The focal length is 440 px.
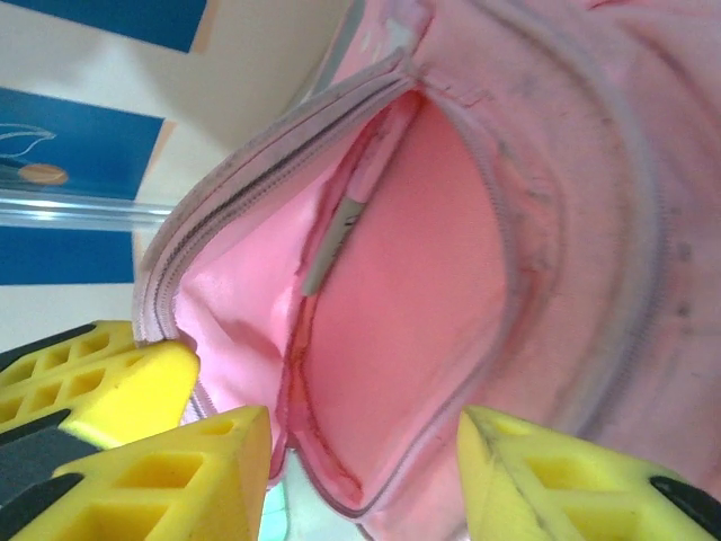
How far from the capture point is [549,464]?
71mm

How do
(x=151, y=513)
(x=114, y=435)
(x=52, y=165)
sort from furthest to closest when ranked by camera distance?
(x=52, y=165)
(x=114, y=435)
(x=151, y=513)

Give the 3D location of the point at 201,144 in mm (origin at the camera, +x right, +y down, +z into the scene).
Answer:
(-235, -187, 664)

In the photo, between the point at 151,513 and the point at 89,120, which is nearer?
the point at 151,513

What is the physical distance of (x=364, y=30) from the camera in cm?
30.4

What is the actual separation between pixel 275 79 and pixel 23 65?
10.81 inches

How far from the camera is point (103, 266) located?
2.495 feet

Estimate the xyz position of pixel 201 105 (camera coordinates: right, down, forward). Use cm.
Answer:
(-20.6, -21.6, 58.1)

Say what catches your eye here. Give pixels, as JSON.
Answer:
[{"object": "thin pen-like stick", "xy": [332, 242]}]

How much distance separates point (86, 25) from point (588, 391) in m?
0.545

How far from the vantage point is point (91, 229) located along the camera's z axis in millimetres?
767

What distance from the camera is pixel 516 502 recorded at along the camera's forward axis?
6.1 centimetres

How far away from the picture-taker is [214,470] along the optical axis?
0.216 feet

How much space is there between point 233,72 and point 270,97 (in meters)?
0.065

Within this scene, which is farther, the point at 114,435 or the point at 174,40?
the point at 174,40

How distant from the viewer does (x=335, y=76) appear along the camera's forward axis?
0.338 m

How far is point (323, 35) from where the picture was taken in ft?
1.646

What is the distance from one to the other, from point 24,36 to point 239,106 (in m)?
0.234
